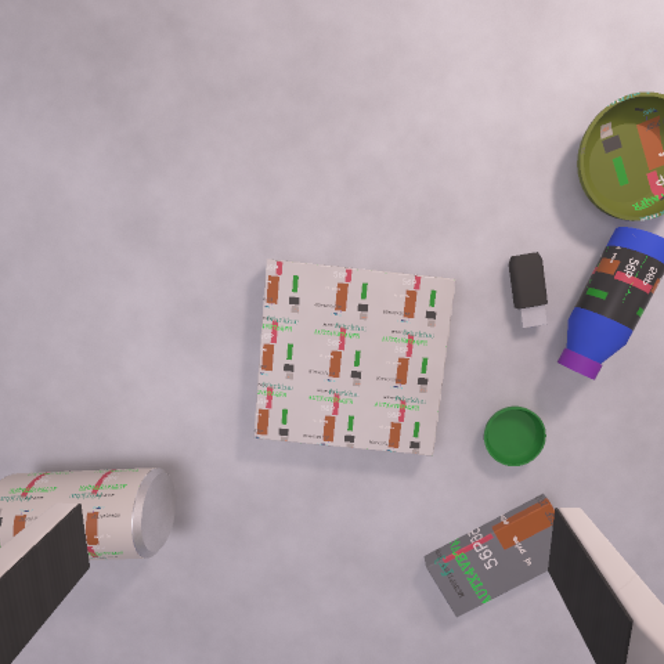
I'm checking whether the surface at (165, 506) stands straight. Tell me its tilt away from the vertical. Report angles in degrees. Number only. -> 0
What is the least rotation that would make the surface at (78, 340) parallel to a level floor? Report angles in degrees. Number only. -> 0
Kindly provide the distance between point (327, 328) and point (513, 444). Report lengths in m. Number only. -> 0.19
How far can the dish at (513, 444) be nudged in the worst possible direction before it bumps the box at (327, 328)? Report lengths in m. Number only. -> 0.04
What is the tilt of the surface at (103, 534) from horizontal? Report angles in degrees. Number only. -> 3
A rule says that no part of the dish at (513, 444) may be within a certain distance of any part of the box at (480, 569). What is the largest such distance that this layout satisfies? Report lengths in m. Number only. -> 0.04
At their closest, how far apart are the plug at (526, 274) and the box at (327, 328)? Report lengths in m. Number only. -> 0.05
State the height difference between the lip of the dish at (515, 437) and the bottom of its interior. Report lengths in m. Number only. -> 0.01
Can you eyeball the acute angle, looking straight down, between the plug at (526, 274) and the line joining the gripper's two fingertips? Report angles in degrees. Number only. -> 79
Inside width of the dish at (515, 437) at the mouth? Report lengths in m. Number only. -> 0.05
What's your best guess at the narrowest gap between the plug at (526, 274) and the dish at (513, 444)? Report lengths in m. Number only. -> 0.06
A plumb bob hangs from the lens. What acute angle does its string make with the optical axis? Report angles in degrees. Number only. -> 9
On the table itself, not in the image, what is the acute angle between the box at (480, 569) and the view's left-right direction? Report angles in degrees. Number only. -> 31
